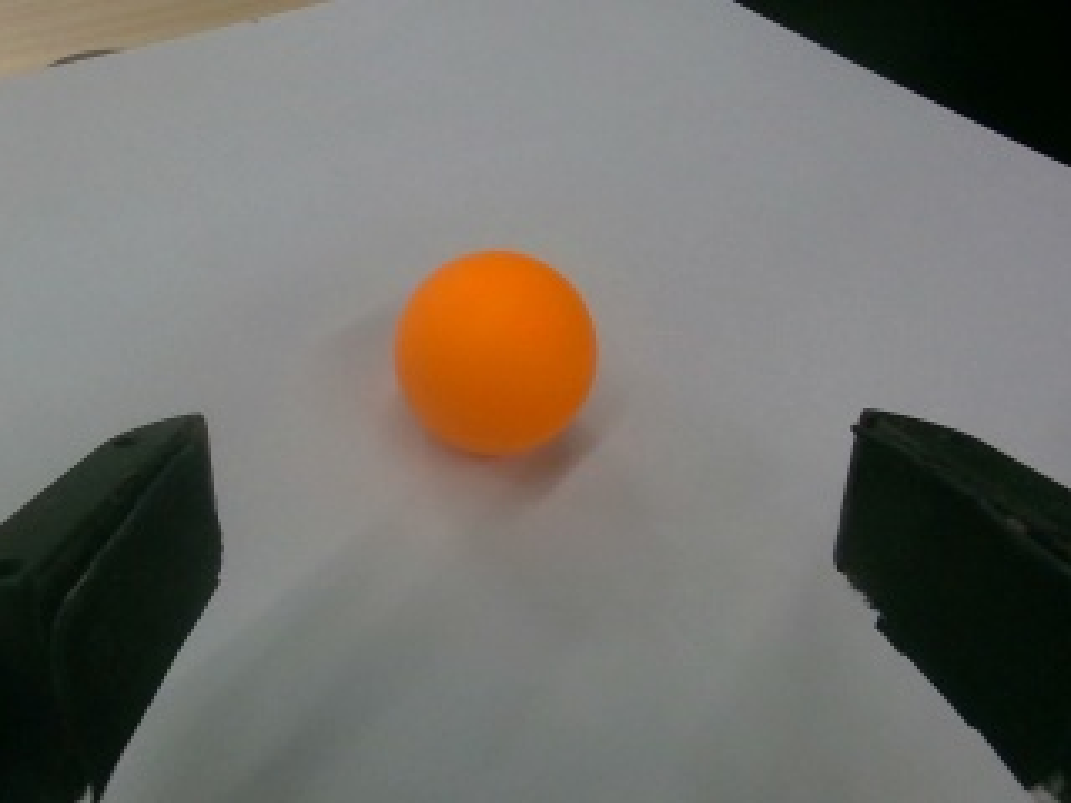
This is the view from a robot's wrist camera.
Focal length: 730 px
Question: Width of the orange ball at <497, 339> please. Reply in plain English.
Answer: From the image, the width of the orange ball at <497, 339> is estimated at 3.7 cm.

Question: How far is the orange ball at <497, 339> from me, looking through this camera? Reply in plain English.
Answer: The depth of the orange ball at <497, 339> is 12.8 cm.

